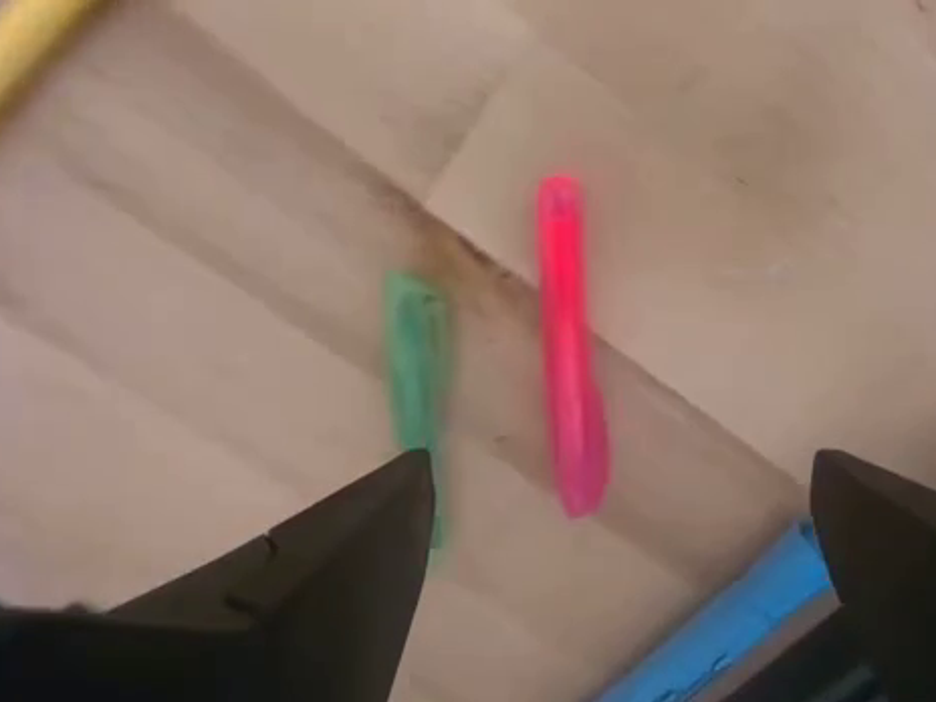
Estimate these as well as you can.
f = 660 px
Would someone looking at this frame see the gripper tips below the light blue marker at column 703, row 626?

No.

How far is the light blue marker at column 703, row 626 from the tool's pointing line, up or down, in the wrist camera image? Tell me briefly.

Target offset 80 mm down.

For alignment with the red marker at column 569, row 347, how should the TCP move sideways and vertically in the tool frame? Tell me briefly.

Translate 9 mm to the left and 4 mm up.

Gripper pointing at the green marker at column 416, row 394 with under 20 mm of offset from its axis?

no

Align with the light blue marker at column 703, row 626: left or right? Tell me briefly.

The light blue marker at column 703, row 626? right.

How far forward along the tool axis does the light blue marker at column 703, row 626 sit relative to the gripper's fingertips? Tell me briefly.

Estimated 55 mm.

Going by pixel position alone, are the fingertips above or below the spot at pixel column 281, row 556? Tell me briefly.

The fingertips appear above the spot at pixel column 281, row 556 in the image.

